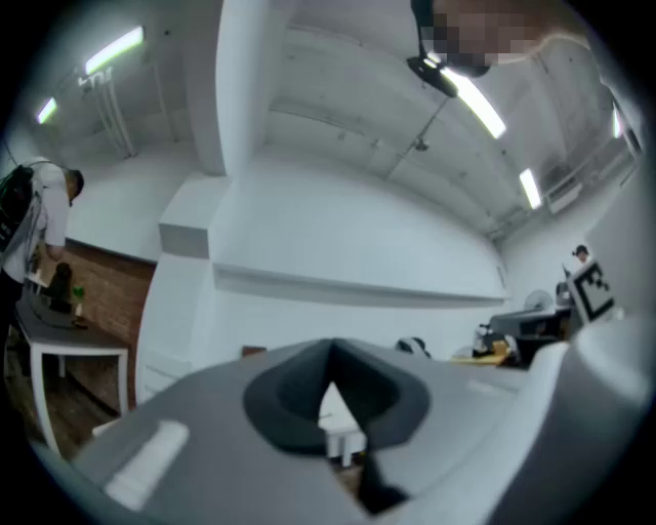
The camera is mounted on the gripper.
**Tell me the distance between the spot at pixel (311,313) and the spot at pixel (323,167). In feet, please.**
5.3

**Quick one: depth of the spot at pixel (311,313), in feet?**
3.6

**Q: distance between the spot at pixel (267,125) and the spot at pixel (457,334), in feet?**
11.1

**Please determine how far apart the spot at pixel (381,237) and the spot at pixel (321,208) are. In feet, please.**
2.1

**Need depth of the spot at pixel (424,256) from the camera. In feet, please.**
5.1

